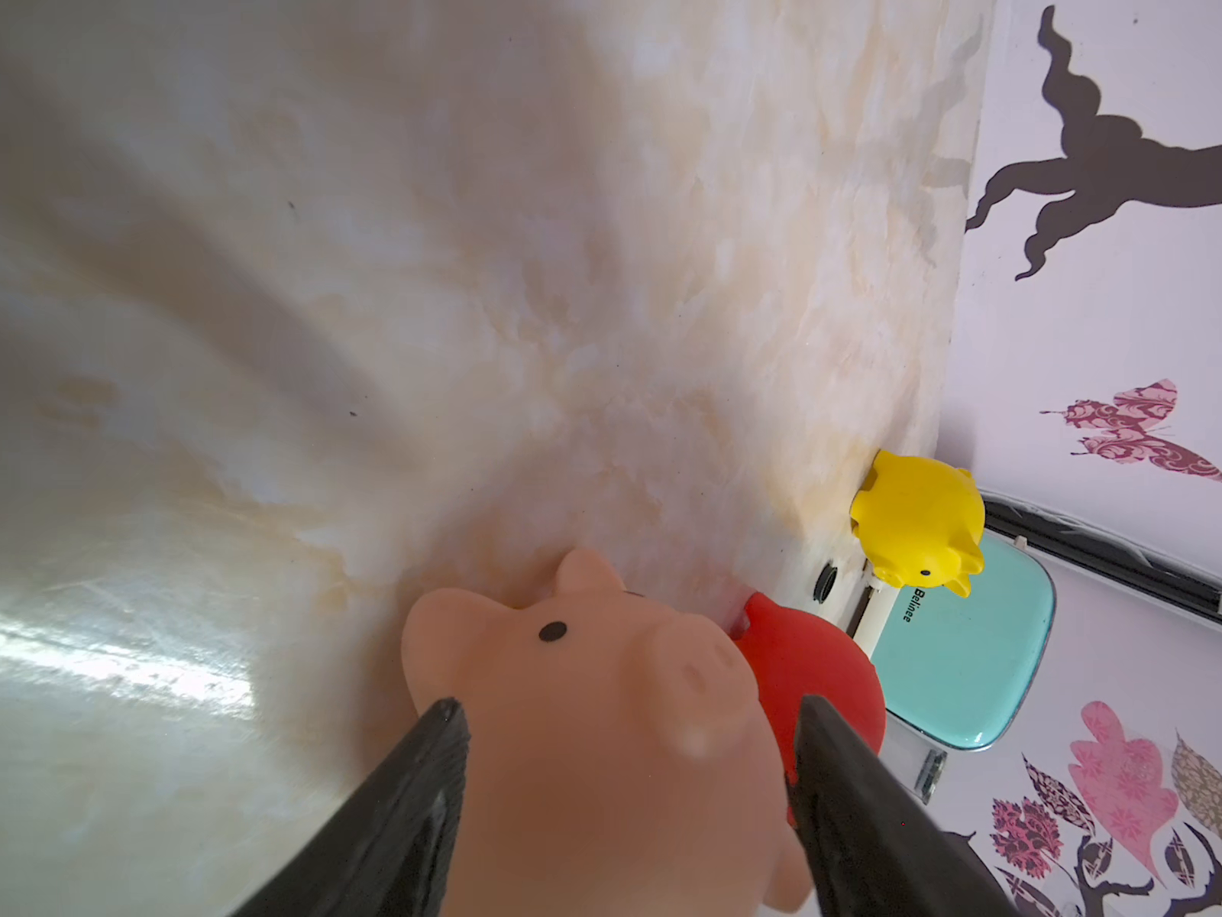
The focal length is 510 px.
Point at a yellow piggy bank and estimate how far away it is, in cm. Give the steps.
Location: (917, 513)
Opposite edges: (909, 585), (928, 459)
Size in the image = √((928 − 909)² + (585 − 459)²) = 127 px
Actual size ≈ 11.0 cm
Depth = focal length × actual size / size in the image = 510 × 11.0 / 127 = 44.2 cm
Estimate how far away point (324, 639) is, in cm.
12.9
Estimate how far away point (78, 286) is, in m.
0.079
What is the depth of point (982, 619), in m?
0.632
